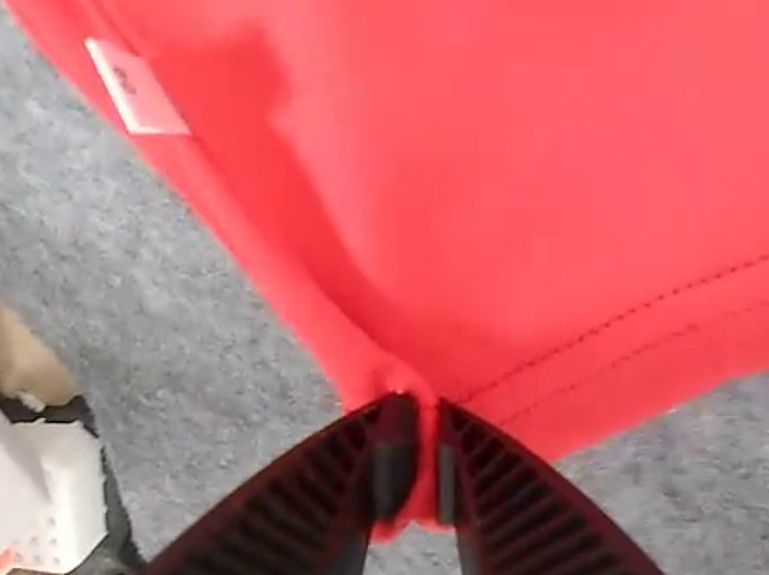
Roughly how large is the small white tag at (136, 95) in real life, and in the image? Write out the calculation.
True size ≈ 2.0 cm
Endpoints: (101, 40), (161, 133)
Size in pixels = √((161 − 101)² + (133 − 40)²) = 111 px
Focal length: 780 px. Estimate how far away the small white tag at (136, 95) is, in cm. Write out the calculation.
Distance = focal length × true size ÷ size in pixels = 780 × 2.0 ÷ 111 = 14.1 cm
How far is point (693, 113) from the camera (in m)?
0.125
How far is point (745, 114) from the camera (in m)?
0.123
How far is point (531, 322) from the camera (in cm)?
15.2
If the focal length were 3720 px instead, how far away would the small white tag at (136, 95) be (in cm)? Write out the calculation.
Distance = focal length × true size ÷ size in pixels = 3720 × 2.0 ÷ 111 = 67.0 cm
